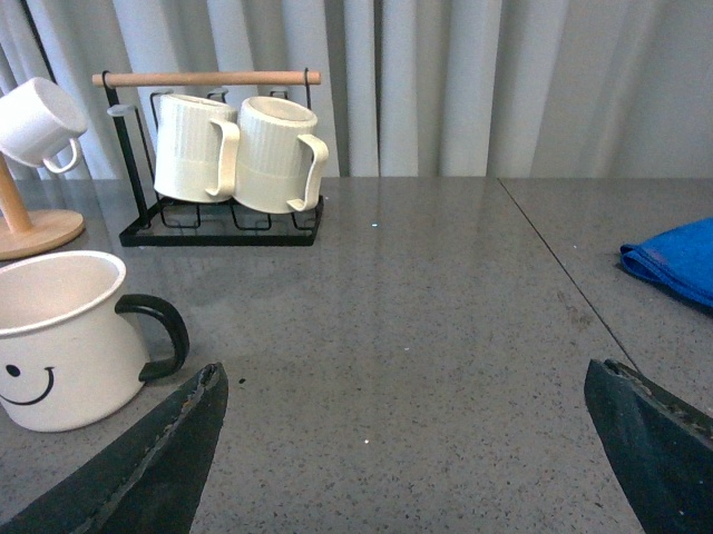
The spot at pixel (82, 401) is 26 millimetres above the table.
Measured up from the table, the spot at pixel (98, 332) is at 69 millimetres.
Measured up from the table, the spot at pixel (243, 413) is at 0 millimetres.
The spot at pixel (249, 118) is 146 millimetres above the table.
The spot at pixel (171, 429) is 167 millimetres above the table.
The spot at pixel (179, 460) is 161 millimetres above the table.
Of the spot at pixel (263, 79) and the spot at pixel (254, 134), the spot at pixel (263, 79) is higher.
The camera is 228 millimetres above the table.
